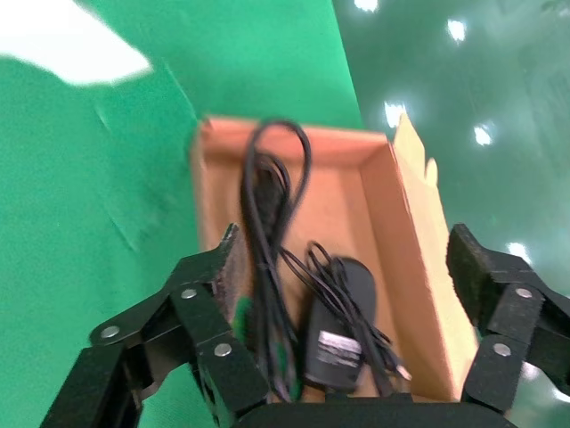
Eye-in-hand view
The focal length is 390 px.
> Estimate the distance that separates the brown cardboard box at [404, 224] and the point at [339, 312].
10.7 cm.
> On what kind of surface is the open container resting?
A green surface
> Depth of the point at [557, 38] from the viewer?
255.0 cm.
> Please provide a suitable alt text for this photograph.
A black gripper is positioned over an open cardboard box containing black cables and a power adapter.
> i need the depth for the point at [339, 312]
31.4 cm.
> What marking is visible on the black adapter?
The adapter bears a pale label with printing that is too blurry to read.
